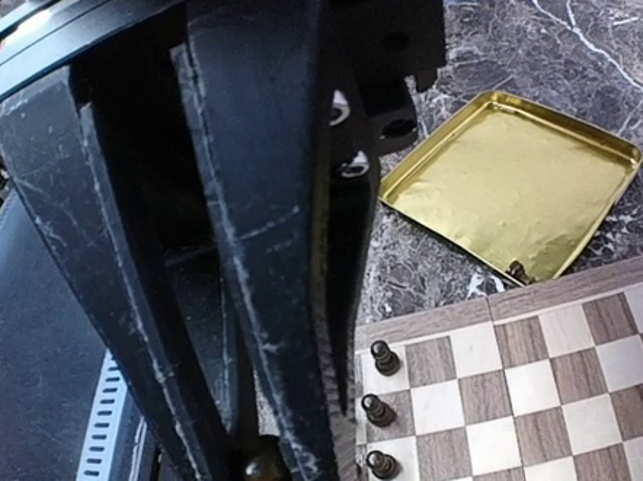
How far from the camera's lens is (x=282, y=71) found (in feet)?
0.204

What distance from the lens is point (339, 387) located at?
7.3cm

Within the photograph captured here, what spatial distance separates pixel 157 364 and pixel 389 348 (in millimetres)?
237

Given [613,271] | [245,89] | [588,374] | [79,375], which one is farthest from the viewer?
[79,375]

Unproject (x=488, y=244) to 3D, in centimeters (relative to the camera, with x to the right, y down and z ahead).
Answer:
(12.6, 0.3, 36.4)

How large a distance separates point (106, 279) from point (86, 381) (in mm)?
414

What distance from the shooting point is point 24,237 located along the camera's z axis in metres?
0.621

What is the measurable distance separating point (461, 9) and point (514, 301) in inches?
18.38

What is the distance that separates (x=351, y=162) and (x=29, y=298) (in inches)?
22.11

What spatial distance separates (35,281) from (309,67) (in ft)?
1.972

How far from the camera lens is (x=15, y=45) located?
0.074m

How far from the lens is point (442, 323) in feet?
1.024

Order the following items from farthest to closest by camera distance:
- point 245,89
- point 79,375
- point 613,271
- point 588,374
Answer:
point 79,375, point 613,271, point 588,374, point 245,89

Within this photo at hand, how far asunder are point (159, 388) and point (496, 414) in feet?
0.800

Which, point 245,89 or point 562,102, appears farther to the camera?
point 562,102

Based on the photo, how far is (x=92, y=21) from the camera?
0.070 meters

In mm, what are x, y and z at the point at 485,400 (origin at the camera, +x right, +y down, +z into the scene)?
(96, 93, 270)

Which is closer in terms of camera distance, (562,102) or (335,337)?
(335,337)

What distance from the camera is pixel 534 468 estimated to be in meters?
0.235

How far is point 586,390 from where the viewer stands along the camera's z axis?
24.9 centimetres

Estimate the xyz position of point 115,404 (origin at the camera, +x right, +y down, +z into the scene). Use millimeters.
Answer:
(-177, 139, 387)

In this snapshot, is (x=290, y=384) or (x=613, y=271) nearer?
(x=290, y=384)

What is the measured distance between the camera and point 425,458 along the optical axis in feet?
0.857
